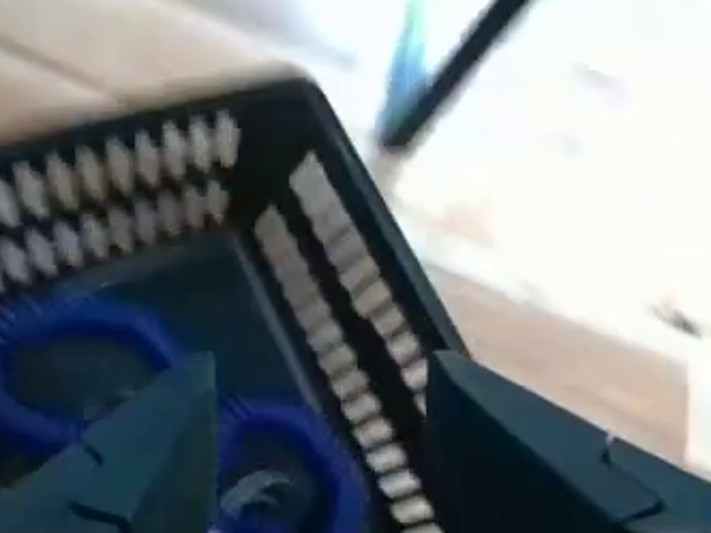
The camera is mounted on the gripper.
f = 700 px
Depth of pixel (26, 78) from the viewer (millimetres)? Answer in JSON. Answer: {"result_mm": 204}
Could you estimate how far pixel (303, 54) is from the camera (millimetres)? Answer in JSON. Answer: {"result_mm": 247}
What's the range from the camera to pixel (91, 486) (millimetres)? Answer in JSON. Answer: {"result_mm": 61}
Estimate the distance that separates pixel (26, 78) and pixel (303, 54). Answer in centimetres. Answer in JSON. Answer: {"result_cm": 9.5}
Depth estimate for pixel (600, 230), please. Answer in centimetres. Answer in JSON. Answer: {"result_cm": 26.2}
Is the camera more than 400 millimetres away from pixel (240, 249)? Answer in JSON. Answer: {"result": false}
